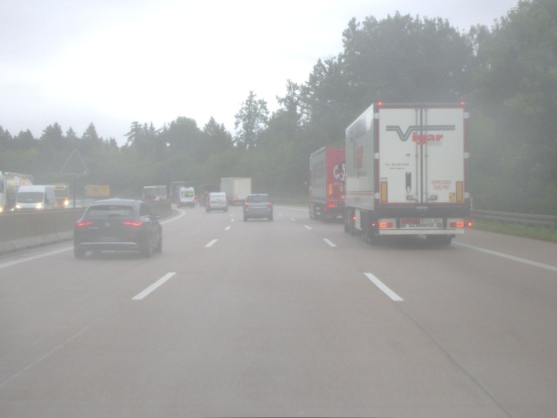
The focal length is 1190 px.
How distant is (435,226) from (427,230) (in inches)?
9.4

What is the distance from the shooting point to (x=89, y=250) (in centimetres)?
2615

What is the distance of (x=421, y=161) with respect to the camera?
31.5 meters

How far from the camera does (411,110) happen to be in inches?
1238

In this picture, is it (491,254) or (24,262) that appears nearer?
(24,262)

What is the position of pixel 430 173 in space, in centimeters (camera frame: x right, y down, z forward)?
(404, -93, 3160)

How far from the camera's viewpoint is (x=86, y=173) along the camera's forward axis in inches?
1954

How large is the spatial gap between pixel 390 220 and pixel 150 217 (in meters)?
7.82

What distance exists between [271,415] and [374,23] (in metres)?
24.0

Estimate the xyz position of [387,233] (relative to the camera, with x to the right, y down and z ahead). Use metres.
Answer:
(2.90, 0.65, 31.60)

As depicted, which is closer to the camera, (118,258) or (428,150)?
(118,258)

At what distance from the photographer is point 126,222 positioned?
2633 centimetres

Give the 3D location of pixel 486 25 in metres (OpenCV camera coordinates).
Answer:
(5.44, -4.74, 31.08)

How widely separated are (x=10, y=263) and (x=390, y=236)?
34.4 ft

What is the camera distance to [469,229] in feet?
104

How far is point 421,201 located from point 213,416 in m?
23.6

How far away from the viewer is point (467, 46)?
103 ft

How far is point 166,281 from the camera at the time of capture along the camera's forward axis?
2039cm

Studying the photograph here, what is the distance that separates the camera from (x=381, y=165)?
3160cm

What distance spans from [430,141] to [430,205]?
1671mm

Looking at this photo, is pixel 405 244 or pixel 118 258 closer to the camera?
pixel 118 258
